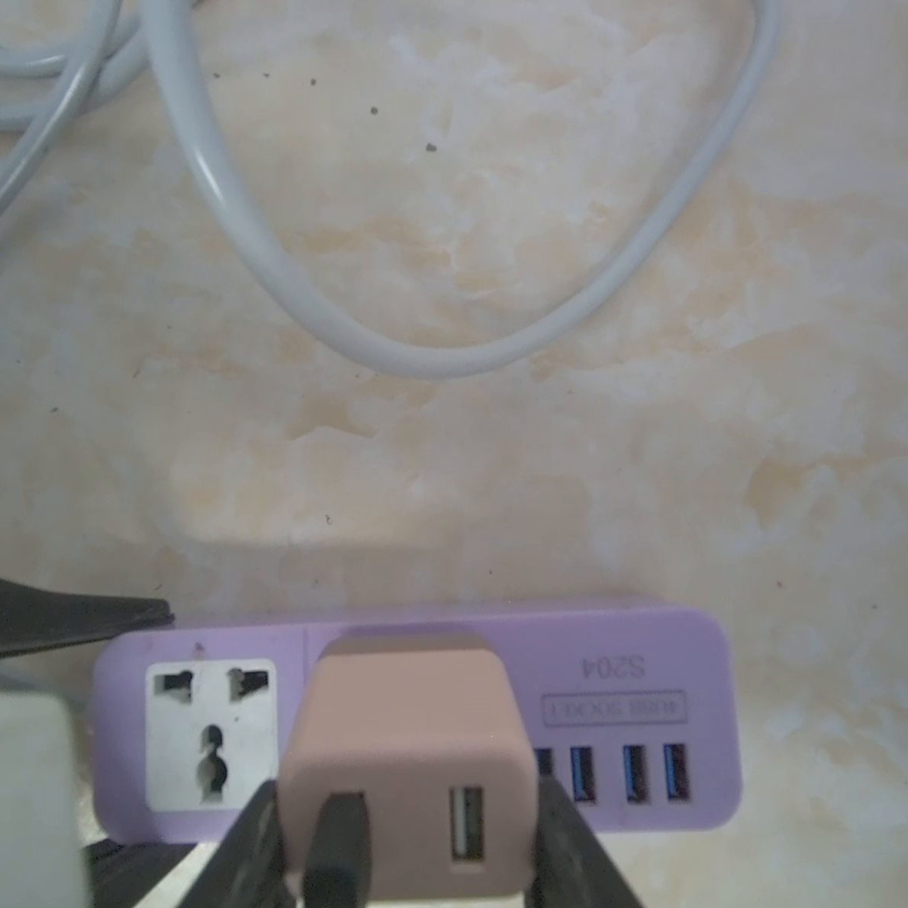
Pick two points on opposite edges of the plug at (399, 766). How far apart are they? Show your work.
Actual span ~ 3.9 cm
Edge pixels: (281, 766), (536, 766)
Span in pixels = 536 - 281 = 255 px
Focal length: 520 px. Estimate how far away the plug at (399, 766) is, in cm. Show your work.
Depth = focal length * actual span / span in pixels = 520 * 3.9 / 255 = 8.0 cm
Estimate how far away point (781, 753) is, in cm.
15.1
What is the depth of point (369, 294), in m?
0.17
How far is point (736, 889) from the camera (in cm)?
14.8
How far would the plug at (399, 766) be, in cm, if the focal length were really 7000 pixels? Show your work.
Depth = focal length * actual span / span in pixels = 7000 * 3.9 / 255 = 107.1 cm
